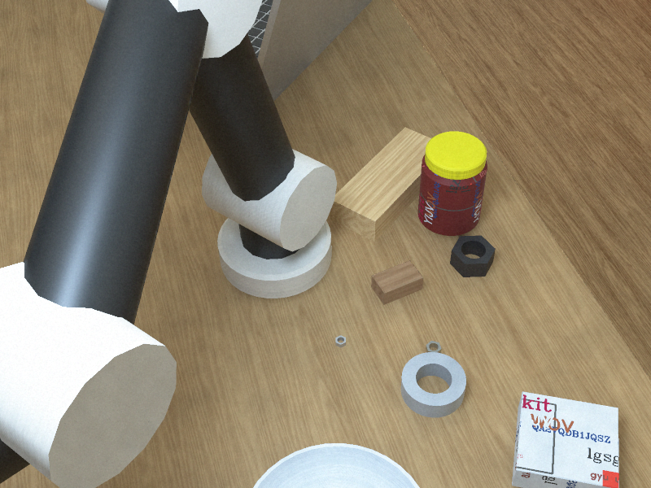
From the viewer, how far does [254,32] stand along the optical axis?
3.781 ft

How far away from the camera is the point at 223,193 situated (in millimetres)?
792

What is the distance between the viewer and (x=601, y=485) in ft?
2.21

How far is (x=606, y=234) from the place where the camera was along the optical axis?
1904 millimetres

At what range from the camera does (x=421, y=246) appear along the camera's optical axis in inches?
35.19

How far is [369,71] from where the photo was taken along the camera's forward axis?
1109 mm

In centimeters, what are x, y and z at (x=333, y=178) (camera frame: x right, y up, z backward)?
(0.7, 6.2, -80.8)

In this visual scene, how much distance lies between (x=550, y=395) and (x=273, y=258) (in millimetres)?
289

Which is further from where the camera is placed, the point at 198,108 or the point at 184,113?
the point at 198,108

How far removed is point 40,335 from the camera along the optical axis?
42.5cm

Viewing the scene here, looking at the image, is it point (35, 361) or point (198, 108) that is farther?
point (198, 108)

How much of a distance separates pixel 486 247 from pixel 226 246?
261mm

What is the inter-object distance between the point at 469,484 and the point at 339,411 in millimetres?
129

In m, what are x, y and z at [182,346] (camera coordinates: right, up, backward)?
(-0.136, -0.098, -0.811)

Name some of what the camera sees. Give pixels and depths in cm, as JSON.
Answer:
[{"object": "block", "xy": [396, 282], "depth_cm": 83.3}, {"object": "nut", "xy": [472, 248], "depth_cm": 87.8}, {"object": "jar", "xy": [452, 183], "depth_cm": 84.4}]

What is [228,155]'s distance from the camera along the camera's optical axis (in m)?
0.71

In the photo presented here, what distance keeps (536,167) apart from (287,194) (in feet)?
4.67

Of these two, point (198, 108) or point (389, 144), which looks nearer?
point (198, 108)
